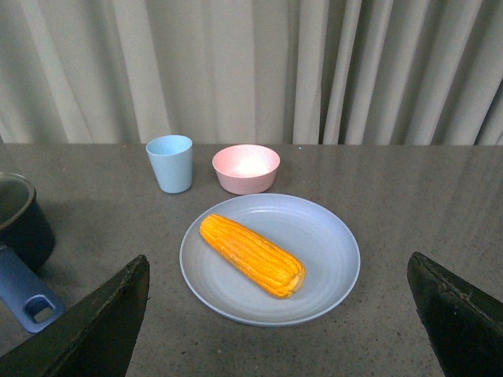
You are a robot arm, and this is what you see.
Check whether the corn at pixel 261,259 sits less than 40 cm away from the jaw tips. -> yep
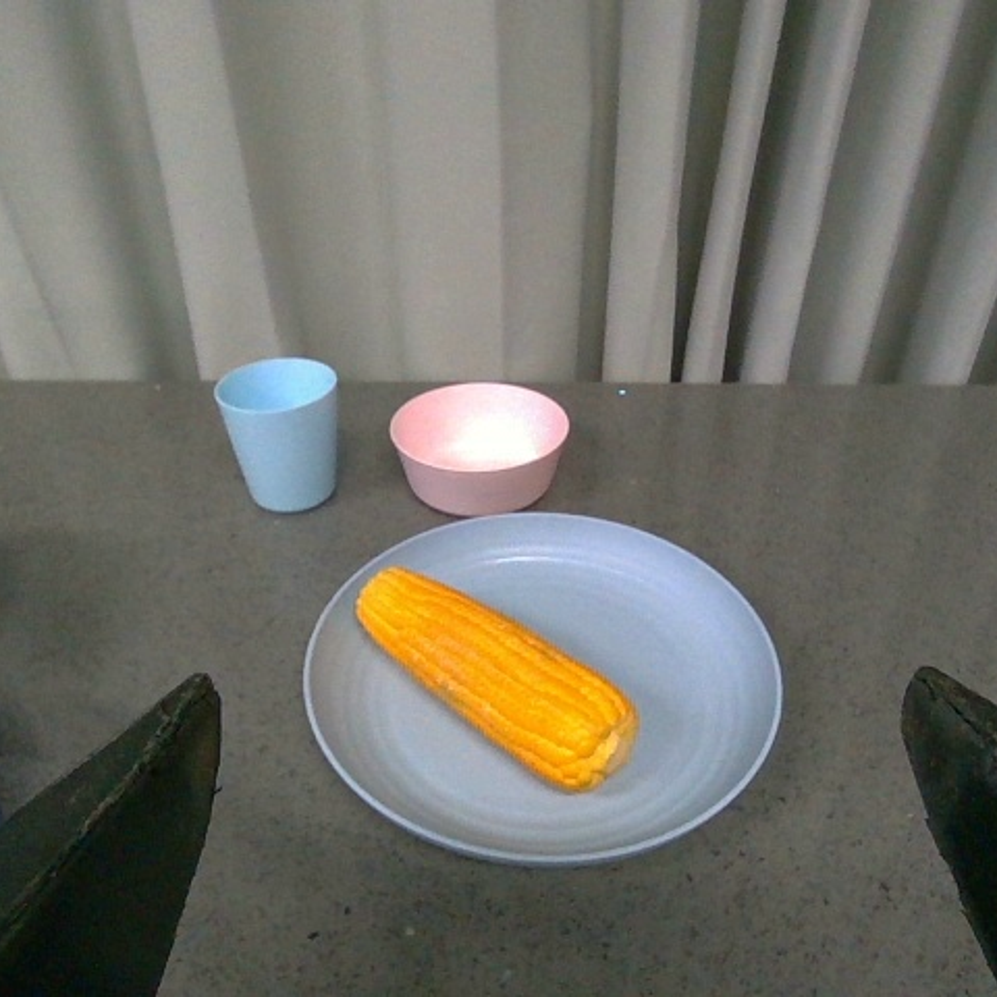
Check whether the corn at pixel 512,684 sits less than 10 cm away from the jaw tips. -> nope
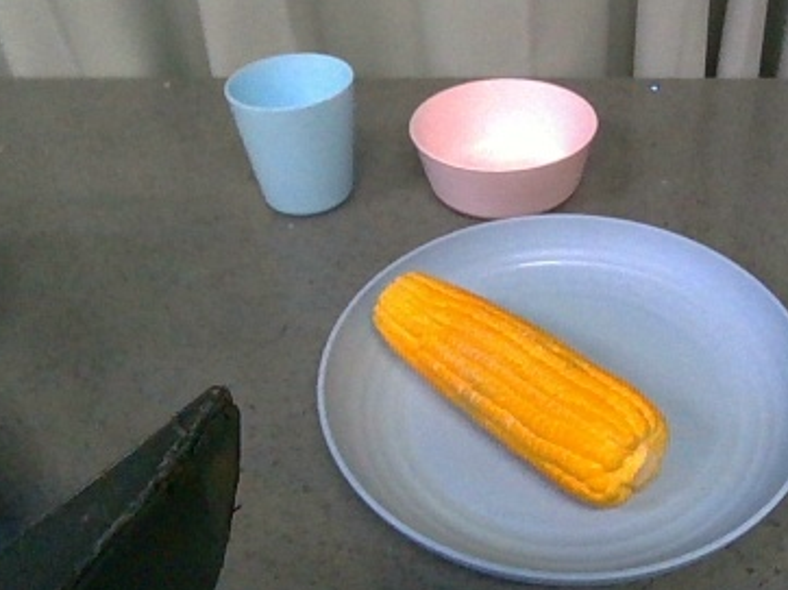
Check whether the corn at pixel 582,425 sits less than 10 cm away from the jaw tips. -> nope
